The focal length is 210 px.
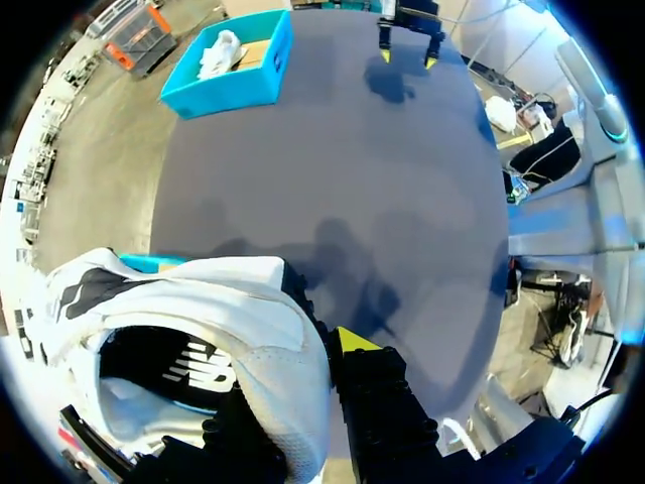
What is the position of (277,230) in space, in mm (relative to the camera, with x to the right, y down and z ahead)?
(-90, -34, 437)

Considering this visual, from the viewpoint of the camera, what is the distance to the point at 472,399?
39.5 cm

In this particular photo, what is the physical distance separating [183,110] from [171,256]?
0.407 meters

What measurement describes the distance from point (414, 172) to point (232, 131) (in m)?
0.457

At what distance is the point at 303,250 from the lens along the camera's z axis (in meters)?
0.433

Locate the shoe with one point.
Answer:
[203, 324]

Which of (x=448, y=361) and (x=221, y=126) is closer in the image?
(x=448, y=361)

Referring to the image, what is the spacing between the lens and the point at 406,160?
0.433 meters

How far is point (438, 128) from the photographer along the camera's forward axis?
432mm

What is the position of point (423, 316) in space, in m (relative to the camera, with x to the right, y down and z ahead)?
(0.228, 0.154, 0.418)

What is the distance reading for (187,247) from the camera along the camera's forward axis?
17.44 inches

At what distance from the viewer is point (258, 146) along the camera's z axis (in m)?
0.447

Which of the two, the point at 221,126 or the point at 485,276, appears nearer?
the point at 485,276

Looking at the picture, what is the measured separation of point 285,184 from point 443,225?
36.4cm

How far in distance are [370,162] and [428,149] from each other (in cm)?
16.1

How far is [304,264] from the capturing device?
1.417 feet

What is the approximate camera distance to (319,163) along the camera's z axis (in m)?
0.440

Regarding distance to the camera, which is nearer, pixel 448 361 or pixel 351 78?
pixel 448 361
